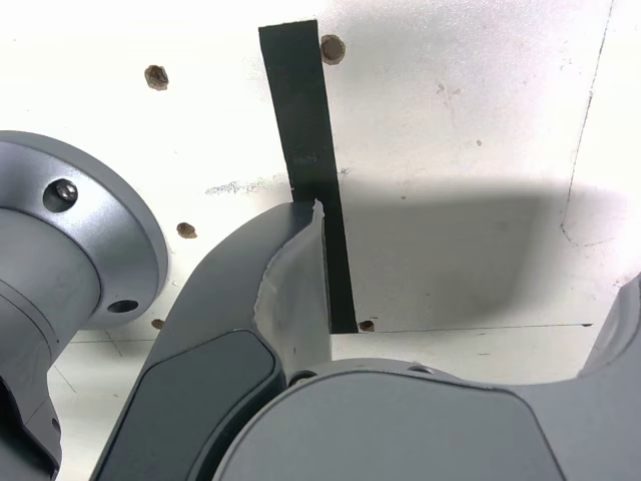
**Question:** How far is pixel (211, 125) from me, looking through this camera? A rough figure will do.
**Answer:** roughly 15 cm

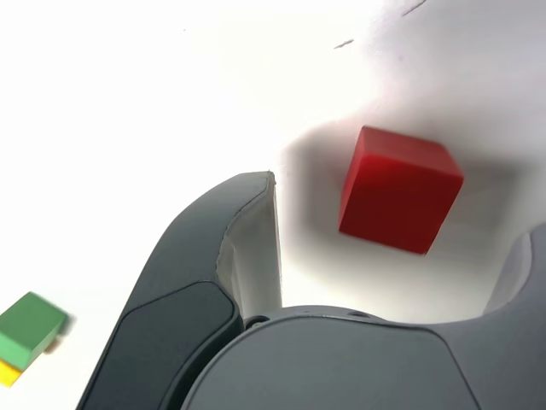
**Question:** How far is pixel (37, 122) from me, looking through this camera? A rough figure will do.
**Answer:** roughly 20 cm

